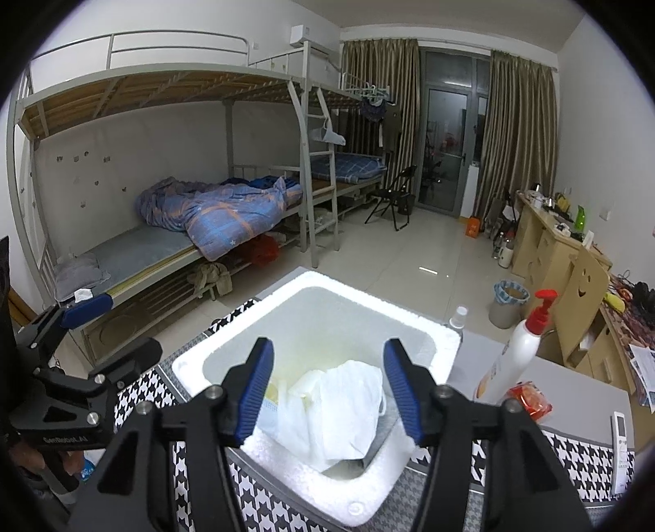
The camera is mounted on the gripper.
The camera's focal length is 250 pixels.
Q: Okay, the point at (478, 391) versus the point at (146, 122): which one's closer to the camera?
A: point at (478, 391)
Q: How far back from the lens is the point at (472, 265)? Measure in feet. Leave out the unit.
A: 7
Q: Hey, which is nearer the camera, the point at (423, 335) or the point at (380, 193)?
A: point at (423, 335)
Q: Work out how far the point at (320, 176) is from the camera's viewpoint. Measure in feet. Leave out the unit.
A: 9
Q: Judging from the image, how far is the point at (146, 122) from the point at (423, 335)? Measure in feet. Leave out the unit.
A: 8
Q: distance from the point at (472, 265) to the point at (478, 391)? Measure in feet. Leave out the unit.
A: 7
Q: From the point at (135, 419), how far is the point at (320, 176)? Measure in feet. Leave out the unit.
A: 10
